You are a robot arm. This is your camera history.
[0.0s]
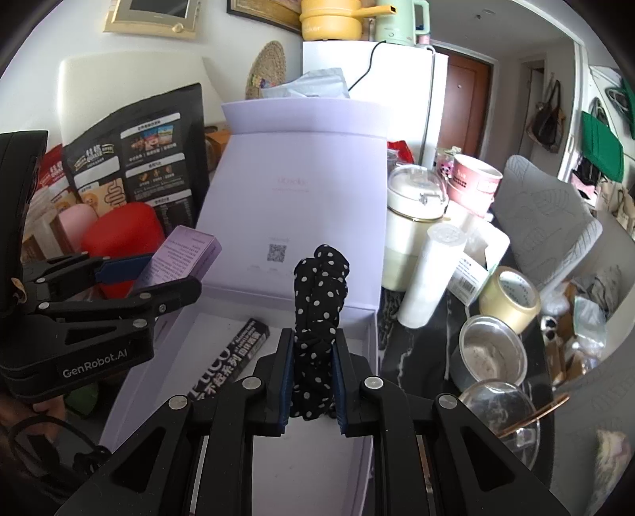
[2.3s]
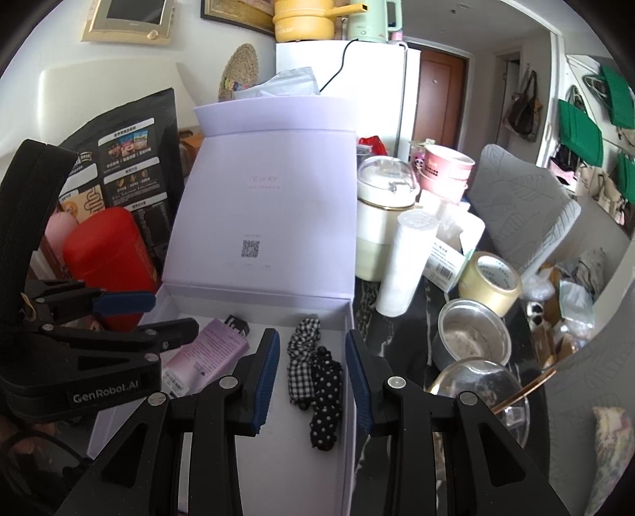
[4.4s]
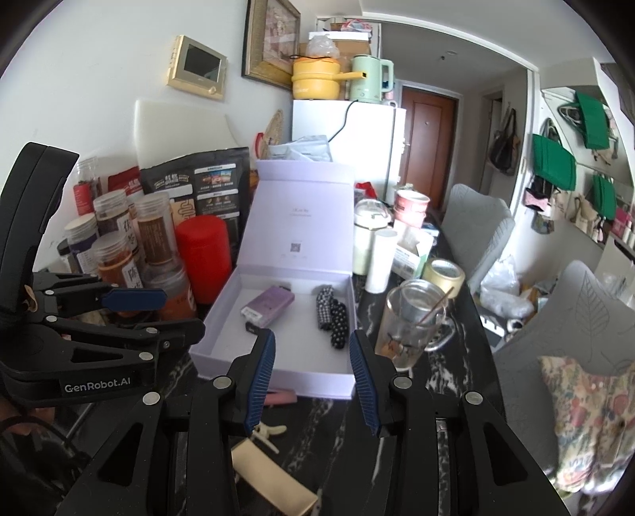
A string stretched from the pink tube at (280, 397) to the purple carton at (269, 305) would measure 6.2 inches.
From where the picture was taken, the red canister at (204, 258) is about 15.1 inches away.
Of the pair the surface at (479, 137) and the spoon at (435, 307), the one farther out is the surface at (479, 137).
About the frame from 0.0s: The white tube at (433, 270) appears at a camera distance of 8.9 inches.
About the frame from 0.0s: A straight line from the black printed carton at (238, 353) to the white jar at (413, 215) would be 9.3 inches long.
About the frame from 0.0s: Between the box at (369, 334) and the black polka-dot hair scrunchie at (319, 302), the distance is 5.5 inches.
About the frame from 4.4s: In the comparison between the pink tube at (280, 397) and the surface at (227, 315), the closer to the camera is the pink tube at (280, 397).
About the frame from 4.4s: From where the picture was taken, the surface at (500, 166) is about 57.9 inches away.
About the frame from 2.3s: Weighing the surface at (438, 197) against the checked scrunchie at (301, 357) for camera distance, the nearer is the checked scrunchie at (301, 357).
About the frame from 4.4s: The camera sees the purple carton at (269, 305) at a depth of 15.5 inches.
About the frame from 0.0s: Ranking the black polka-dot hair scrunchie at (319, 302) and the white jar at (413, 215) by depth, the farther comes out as the white jar.
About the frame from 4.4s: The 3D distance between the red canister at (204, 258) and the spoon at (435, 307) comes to 14.4 inches.
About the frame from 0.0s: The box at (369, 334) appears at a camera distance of 9.2 inches.
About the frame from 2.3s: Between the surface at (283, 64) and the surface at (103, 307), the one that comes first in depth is the surface at (103, 307).
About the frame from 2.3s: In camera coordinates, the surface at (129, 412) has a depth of 6.5 inches.
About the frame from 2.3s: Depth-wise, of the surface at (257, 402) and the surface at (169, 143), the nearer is the surface at (257, 402).
